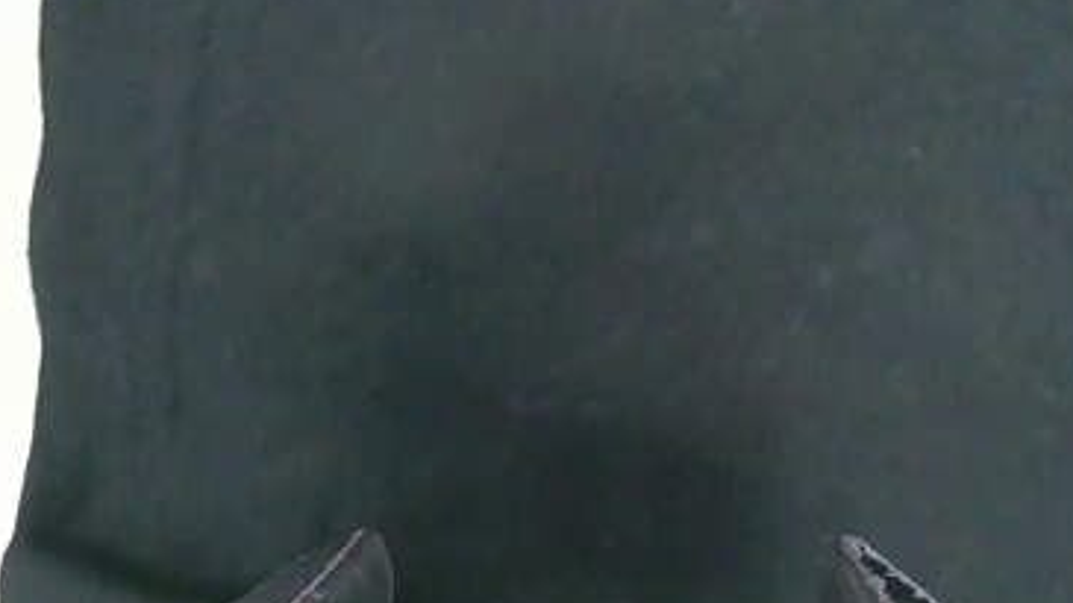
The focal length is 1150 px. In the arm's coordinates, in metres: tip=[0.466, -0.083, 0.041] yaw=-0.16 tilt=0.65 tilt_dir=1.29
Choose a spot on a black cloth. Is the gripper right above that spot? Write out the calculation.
Black cloth: at (615, 175)
Where the gripper would land: (591, 500)
Error right in the picture ~ 0.003 m
Error up in the picture ~ 0.048 m
Picture right, in the arm's axes = (cos(yaw), sin(yaw)) = (cos(-0.16), sin(-0.16)) = (0.987, -0.159)
Picture up, in the arm's axes = (-sin(yaw), cos(yaw)) = (0.159, 0.987)
Move = error right * picture right + error up * picture up = 0.003 * (0.987, -0.159) + 0.048 * (0.159, 0.987) = (0.011, 0.047) m
Goal = tip + move = (0.466, -0.083) + (0.011, 0.047) = (0.477, -0.036) m
Distance to move = sqrt(0.011**2 + 0.047**2) = 0.048 m
Lined up (within 0.02 m)? 0.048 >= 0.02, so no
